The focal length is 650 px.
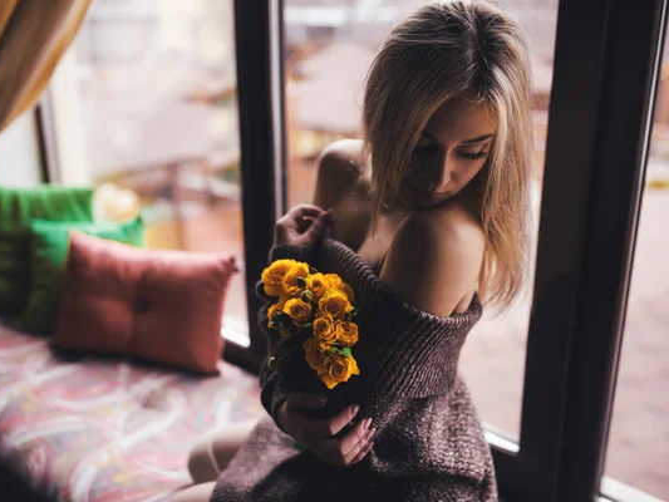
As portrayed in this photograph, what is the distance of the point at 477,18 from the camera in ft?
3.03

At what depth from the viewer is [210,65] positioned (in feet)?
6.87

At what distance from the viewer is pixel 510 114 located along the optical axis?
0.92m

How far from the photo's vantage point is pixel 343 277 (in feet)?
3.51

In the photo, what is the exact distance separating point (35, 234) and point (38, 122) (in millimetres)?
686

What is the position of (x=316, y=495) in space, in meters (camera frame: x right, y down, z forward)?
(-0.03, 0.42, 1.12)

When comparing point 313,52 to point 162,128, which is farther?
point 162,128

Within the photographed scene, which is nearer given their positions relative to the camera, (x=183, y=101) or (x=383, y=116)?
(x=383, y=116)

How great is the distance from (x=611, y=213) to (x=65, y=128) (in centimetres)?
221

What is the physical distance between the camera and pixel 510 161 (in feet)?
3.15

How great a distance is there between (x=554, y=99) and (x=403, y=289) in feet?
1.56

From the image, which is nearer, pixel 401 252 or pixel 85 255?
pixel 401 252

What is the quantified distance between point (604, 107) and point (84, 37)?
2125mm

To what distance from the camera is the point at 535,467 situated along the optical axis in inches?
54.6

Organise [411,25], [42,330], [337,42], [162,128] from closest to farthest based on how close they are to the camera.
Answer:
[411,25]
[337,42]
[42,330]
[162,128]

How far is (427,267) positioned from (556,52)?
19.2 inches

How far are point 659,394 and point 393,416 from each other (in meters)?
0.79

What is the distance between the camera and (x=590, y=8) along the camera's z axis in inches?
42.5

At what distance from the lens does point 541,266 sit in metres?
1.25

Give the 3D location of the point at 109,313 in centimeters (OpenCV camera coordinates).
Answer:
(-66, 18, 190)

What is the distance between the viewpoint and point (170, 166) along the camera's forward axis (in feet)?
8.09

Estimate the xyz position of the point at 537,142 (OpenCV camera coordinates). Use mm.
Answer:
(391, -209, 1255)

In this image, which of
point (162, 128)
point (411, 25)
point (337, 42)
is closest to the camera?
point (411, 25)
